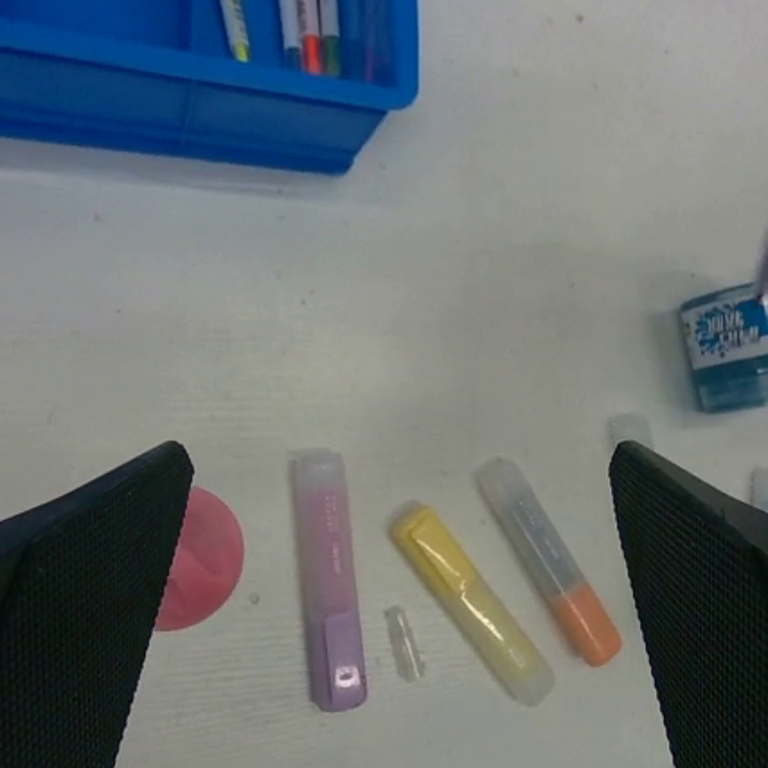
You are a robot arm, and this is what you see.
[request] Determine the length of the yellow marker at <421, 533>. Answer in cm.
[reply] About 12.3 cm.
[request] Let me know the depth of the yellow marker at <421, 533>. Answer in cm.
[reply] Looks like 34.1 cm.
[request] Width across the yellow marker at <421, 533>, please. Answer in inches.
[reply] The yellow marker at <421, 533>: about 0.9 in.
